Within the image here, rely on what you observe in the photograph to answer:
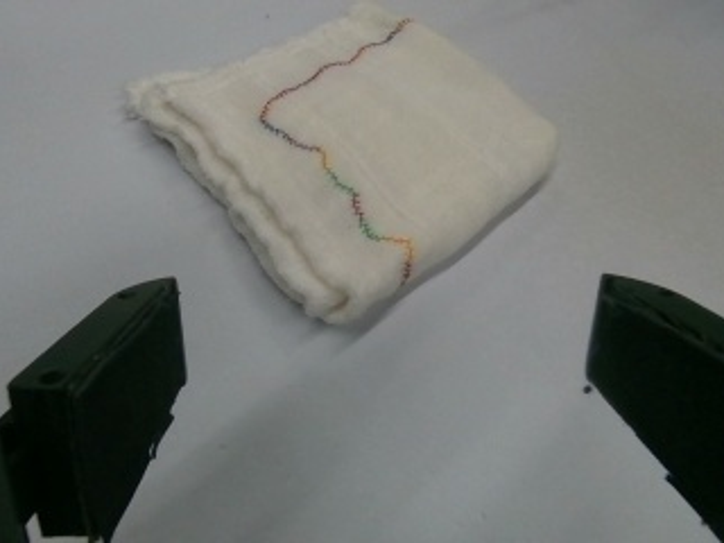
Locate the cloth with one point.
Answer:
(351,159)

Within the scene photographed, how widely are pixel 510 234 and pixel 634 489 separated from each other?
98 mm

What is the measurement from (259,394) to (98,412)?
0.082 meters

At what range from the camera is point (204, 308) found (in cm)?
15.8

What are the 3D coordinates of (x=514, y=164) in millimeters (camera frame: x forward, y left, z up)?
(207, -63, 45)

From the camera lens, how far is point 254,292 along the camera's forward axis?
16.5 centimetres

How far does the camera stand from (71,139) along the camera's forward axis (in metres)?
0.195

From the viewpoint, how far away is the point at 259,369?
0.488 feet

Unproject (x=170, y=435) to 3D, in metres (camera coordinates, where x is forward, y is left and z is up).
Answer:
(0.132, 0.053, -0.045)

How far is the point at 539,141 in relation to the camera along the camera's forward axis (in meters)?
0.218

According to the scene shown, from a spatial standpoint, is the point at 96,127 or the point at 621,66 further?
the point at 621,66

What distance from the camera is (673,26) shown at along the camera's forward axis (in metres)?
0.357

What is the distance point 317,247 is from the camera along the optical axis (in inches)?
6.55

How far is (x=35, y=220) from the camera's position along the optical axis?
16.8 centimetres

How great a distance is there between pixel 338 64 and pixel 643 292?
0.183 meters

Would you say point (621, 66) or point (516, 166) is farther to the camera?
point (621, 66)

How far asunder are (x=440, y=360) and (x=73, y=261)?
5.01 inches
